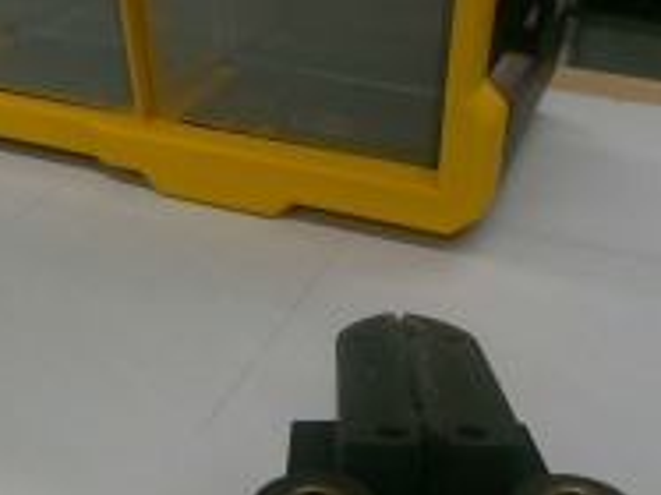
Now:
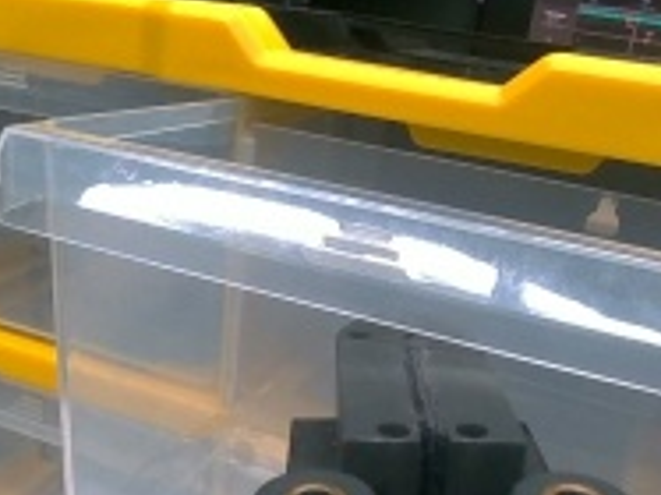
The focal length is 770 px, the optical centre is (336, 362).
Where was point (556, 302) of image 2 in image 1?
out of view
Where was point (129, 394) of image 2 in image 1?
out of view
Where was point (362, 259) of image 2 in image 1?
out of view
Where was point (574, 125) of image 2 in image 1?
out of view
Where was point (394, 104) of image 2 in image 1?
out of view
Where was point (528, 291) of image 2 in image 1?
out of view
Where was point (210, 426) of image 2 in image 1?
out of view
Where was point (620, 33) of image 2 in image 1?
out of view
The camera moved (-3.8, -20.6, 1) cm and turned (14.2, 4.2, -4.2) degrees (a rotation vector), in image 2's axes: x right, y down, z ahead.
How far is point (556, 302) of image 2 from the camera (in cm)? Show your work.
In image 1: out of view, so can't triangulate
Estimated depth ≈ 9.0 cm
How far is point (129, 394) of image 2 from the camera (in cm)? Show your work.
In image 1: out of view, so can't triangulate
Estimated depth ≈ 15.2 cm
